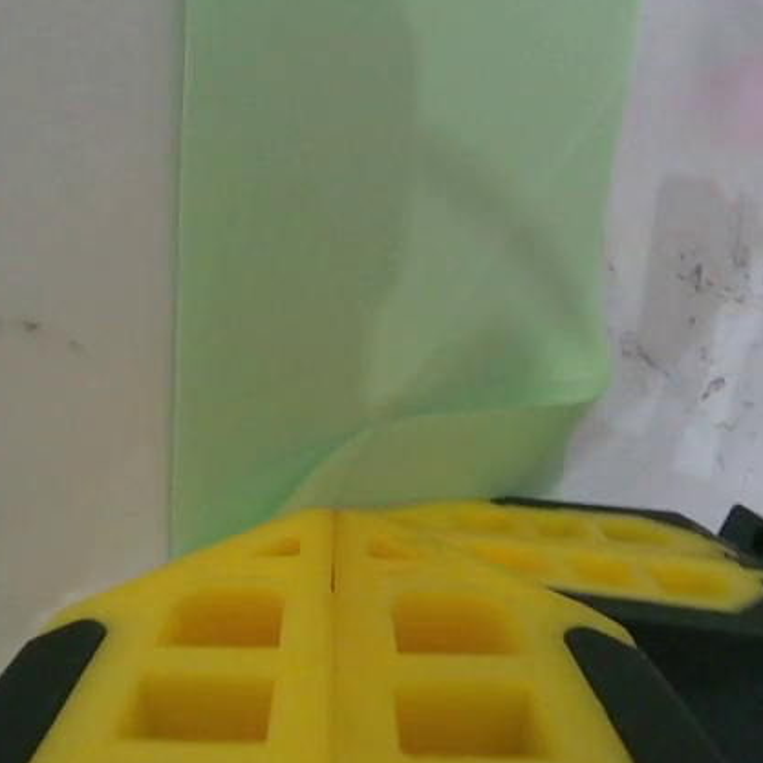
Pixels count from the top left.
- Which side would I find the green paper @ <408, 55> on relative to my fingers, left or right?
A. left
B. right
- B.
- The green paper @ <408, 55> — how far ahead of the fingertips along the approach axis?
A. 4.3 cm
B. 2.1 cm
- A.
